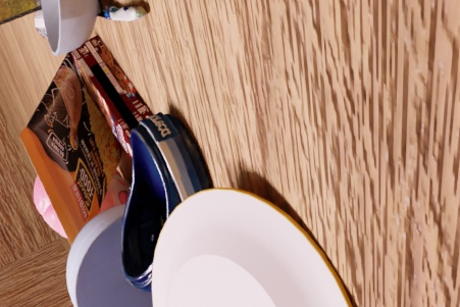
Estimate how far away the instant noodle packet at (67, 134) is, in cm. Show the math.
Edge pixels: (57, 70), (121, 202)
True span ≈ 16.2 cm
Apparent span = √((121 − 57)² + (202 − 70)²) = 147 px
Focal length ≈ 940 px
Distance from the camera = focal length × true span / apparent span = 940 × 16.2 / 147 = 103.6 cm
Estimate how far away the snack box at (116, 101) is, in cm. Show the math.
Edge pixels: (70, 52), (130, 142)
True span ≈ 10.9 cm
Apparent span = √((130 − 70)² + (142 − 52)²) = 108 px
Distance from the camera = focal length × true span / apparent span = 940 × 10.9 / 108 = 94.9 cm
